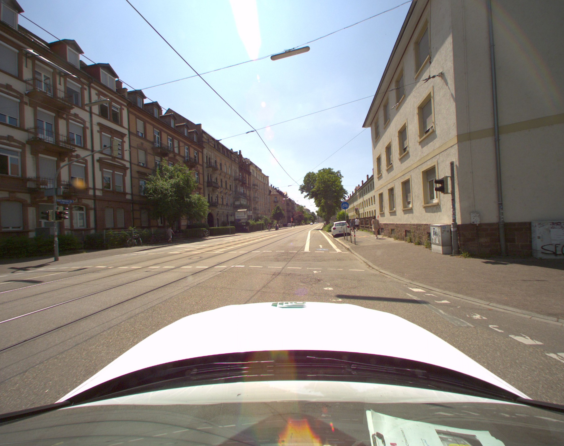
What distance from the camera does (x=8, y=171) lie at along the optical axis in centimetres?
1646

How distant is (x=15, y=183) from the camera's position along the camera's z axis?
49.4 feet

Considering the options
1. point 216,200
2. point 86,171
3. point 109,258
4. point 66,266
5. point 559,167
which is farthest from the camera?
point 216,200

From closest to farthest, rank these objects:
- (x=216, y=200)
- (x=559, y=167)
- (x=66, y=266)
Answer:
(x=559, y=167)
(x=66, y=266)
(x=216, y=200)

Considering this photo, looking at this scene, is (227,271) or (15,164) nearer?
(227,271)

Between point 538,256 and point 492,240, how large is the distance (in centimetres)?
104

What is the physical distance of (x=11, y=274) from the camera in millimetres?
9803

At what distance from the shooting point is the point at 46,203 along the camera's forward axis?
54.4 ft

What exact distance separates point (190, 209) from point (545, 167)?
2564 centimetres

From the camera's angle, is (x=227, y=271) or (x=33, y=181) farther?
(x=33, y=181)

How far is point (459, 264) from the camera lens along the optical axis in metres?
6.43

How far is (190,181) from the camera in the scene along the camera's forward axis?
83.1 feet

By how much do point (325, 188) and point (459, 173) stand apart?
29.5 meters

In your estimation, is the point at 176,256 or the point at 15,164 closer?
the point at 176,256

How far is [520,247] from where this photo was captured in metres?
6.52

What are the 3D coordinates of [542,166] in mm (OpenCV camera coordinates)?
(7680, -1644, 6308)

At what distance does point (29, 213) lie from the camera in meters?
15.6

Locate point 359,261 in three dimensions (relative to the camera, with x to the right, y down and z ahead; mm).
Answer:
(2952, 1555, 8464)

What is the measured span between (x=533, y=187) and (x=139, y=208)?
2816 centimetres

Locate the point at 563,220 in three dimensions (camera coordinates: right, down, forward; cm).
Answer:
(775, -3, 589)

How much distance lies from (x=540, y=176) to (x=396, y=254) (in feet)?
15.7

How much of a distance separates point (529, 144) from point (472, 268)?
431 cm

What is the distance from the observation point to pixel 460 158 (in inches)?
285
